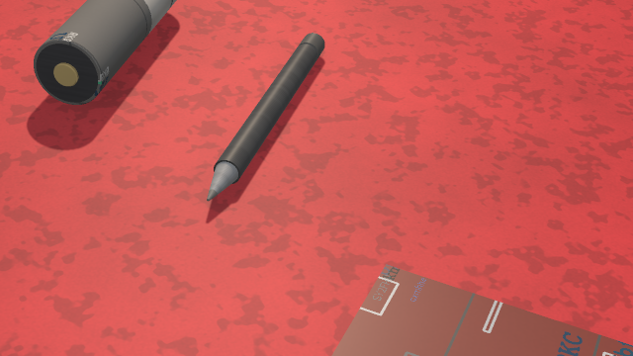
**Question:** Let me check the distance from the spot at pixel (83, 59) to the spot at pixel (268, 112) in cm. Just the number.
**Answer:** 5.4

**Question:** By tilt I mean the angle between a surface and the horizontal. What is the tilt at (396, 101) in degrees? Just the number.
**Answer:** 0

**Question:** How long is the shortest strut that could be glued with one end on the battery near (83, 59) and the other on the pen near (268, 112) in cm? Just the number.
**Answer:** 4.3

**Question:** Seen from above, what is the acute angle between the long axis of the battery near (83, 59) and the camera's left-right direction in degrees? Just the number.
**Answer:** 77

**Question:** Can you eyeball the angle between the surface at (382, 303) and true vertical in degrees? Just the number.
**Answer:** 90

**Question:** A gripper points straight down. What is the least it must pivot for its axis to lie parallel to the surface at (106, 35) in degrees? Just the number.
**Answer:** 47

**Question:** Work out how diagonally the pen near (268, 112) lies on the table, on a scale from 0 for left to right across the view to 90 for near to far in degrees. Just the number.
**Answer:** 73

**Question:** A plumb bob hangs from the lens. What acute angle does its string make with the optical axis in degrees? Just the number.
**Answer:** 55

